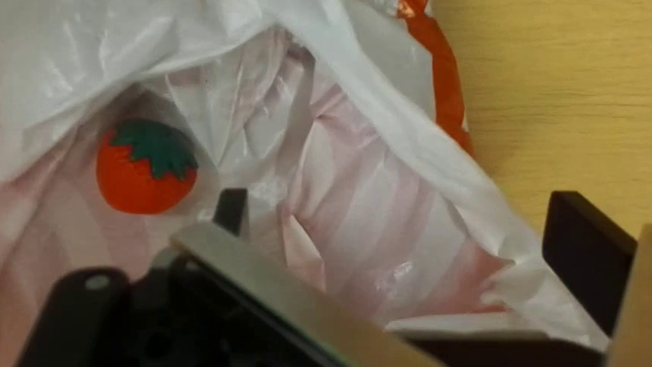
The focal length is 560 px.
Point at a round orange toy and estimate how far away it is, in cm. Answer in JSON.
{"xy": [145, 157], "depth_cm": 24.6}
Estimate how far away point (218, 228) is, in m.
0.120
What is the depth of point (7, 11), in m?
0.252
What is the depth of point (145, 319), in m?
0.106
